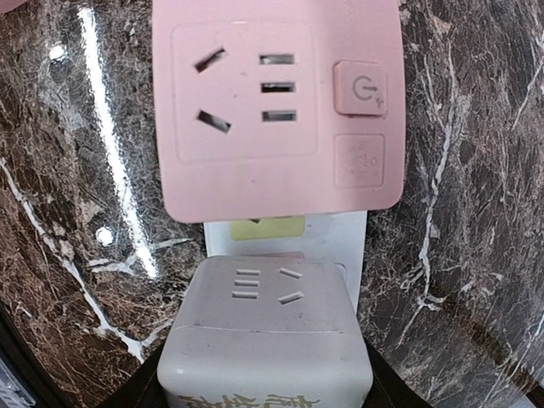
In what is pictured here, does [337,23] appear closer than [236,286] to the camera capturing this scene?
Yes

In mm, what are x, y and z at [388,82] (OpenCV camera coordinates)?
(29, -29, 60)

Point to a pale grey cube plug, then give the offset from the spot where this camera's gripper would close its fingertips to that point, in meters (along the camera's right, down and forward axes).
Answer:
(263, 331), offset (0.000, -0.019, -0.022)

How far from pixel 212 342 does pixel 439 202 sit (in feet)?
0.56

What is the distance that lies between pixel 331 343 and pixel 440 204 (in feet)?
0.49

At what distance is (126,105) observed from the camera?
136mm

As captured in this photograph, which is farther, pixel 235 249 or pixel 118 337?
pixel 118 337

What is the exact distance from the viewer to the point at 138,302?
0.17 metres

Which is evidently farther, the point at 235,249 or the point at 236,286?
the point at 235,249

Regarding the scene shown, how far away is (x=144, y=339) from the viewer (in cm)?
17.8

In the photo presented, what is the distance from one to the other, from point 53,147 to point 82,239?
2.29 inches

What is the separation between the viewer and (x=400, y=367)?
7.0 cm

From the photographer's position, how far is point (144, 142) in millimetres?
143

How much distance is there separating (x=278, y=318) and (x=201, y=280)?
0.100 ft

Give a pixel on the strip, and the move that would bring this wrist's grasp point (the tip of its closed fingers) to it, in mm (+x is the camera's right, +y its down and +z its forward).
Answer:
(340, 238), offset (36, -36, 43)

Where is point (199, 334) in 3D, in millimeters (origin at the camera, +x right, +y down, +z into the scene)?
(-17, 34, 70)

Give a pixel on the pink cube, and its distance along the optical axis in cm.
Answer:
(276, 102), 6.0 cm

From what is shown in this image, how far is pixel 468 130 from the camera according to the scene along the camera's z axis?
0.518 feet

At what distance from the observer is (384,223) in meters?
0.17

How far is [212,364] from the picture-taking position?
2.43 inches
